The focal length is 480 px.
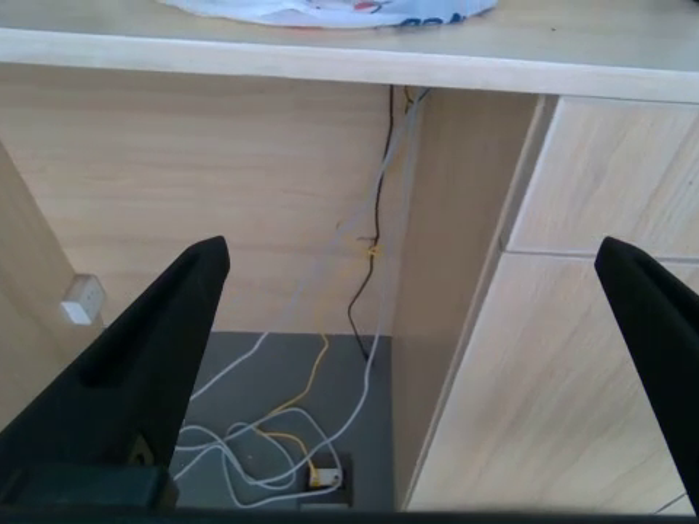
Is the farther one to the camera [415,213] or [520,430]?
[415,213]

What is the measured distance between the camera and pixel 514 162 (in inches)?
12.75

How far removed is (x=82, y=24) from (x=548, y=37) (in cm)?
26.0

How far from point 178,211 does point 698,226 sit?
859 mm

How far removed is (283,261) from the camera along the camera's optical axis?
1.046 m

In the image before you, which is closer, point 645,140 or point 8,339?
point 645,140

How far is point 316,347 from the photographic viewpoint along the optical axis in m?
1.189

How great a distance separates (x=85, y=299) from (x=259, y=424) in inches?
18.51

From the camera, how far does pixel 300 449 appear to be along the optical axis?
1038 millimetres

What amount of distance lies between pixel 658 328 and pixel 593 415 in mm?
567

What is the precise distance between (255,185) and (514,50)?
2.274 ft

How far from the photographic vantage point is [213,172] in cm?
89.0

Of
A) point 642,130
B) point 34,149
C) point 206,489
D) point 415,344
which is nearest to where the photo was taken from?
point 642,130

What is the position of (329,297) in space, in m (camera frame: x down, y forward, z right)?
(0.087, 1.123, -0.041)

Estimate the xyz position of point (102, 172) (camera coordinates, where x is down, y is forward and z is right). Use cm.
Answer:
(-16.1, 90.2, -44.4)

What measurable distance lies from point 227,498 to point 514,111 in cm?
96.1

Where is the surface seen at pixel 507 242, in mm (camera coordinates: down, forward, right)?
(-14, 365, 124)

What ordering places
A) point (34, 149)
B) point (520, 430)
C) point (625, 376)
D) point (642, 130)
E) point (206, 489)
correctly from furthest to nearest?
point (206, 489)
point (34, 149)
point (520, 430)
point (625, 376)
point (642, 130)

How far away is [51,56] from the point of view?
26.1cm

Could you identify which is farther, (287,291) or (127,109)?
(287,291)

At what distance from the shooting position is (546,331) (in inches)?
17.95

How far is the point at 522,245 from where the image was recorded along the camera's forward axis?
366 mm

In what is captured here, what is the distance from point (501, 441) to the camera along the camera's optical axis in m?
0.612
